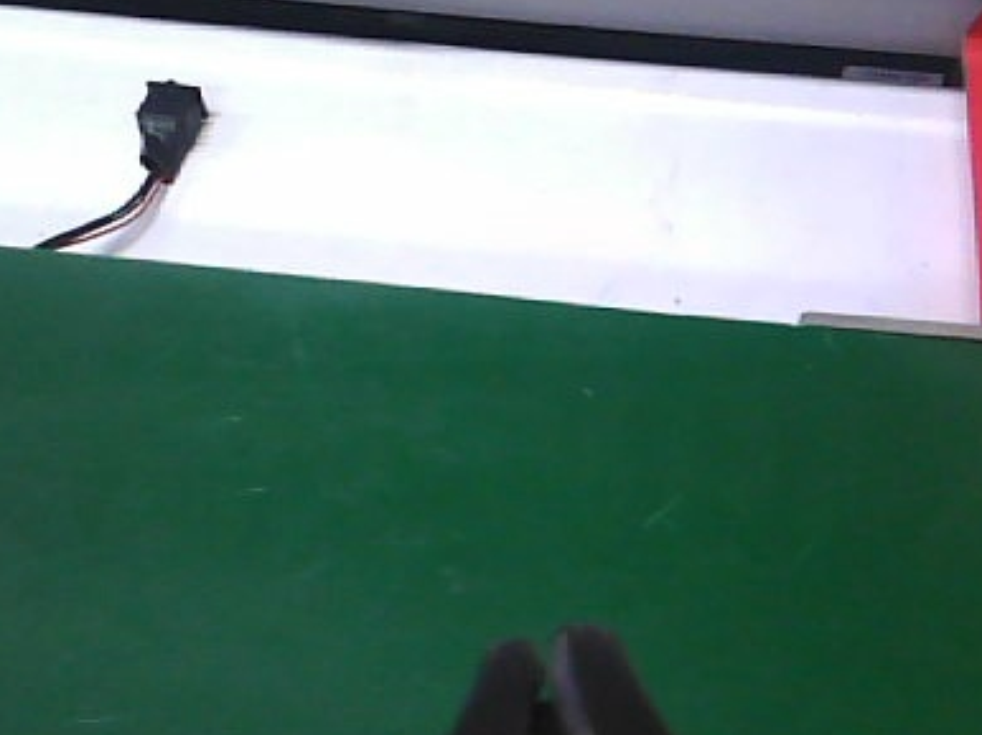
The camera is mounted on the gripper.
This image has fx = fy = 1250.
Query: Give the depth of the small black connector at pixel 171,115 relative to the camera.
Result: 47.0 cm.
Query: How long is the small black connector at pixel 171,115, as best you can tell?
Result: 3.6 cm.
